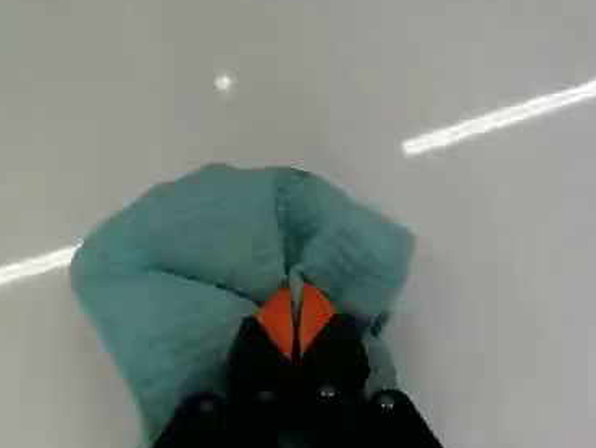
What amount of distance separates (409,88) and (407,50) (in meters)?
0.03

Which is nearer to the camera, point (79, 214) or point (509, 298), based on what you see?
point (509, 298)

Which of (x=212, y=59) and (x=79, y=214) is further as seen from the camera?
(x=212, y=59)

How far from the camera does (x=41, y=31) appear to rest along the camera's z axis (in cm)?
29.7

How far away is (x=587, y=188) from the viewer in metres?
0.22

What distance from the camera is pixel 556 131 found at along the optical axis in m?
0.23

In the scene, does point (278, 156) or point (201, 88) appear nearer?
point (278, 156)

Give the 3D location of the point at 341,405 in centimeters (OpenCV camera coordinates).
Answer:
(1.4, 5.7, 12.0)

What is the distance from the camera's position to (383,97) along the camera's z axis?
253 mm

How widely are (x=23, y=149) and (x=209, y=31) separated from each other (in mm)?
154

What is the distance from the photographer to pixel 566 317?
0.20m

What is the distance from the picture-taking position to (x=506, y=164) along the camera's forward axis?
0.758ft

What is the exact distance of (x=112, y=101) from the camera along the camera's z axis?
271mm

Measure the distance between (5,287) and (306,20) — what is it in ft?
0.87

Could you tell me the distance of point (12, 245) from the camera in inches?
9.51

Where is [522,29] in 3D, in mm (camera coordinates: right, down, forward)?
(147, -127, 259)

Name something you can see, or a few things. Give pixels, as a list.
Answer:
- green towel (189, 249)

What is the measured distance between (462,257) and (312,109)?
0.430 ft
